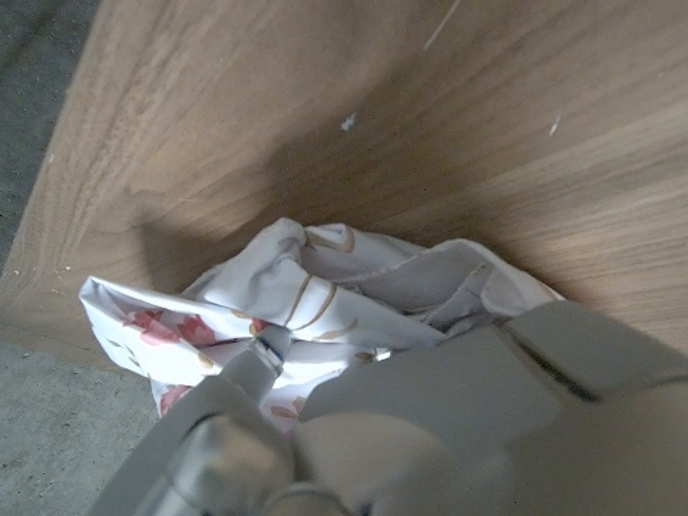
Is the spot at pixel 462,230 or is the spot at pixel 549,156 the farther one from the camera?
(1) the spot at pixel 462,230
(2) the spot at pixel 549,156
(1) the spot at pixel 462,230

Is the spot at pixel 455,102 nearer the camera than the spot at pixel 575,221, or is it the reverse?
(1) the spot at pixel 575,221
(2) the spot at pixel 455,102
(2) the spot at pixel 455,102

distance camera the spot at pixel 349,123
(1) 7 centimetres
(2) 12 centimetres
(2) 12 centimetres

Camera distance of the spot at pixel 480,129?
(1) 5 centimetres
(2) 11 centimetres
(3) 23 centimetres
(2) 11 centimetres

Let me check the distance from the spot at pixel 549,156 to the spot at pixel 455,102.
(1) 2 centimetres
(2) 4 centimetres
(2) 4 centimetres

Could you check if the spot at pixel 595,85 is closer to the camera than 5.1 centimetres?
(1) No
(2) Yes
(1) No

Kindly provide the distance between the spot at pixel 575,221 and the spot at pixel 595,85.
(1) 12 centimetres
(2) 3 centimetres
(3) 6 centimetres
(3) 6 centimetres

